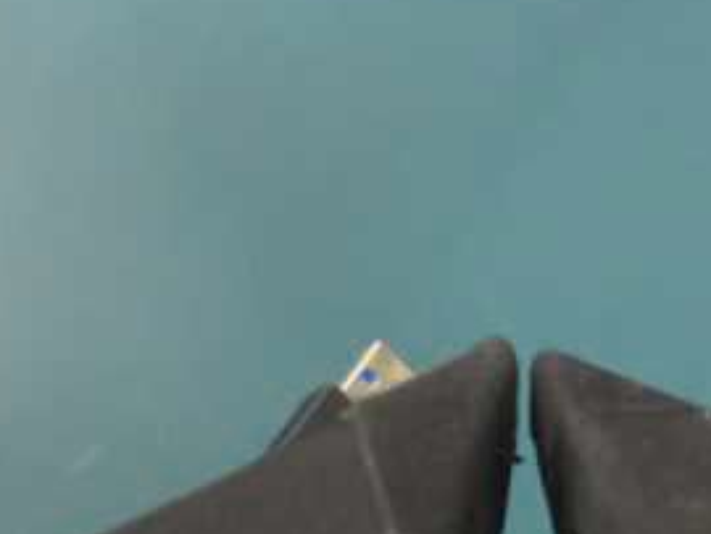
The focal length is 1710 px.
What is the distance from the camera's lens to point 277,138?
304mm

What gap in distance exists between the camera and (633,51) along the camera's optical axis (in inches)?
13.16

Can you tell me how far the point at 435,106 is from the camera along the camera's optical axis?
1.035 ft

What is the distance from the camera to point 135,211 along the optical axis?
11.32 inches

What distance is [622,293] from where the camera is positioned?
292 mm

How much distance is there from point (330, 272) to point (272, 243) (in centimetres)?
1.1

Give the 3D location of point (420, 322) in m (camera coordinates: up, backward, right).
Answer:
(-0.009, -0.280, 0.011)

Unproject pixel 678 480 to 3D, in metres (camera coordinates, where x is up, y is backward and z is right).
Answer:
(-0.012, -0.098, 0.019)

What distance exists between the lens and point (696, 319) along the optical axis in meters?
0.29

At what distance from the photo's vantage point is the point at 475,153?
30.9cm

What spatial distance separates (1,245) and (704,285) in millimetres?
118

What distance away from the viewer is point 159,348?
10.61 inches

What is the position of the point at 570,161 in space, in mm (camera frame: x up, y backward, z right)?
(19, -311, 39)

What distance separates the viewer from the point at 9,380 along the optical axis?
26.0 centimetres

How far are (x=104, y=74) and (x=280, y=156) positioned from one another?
35 millimetres

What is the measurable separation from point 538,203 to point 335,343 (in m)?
0.05
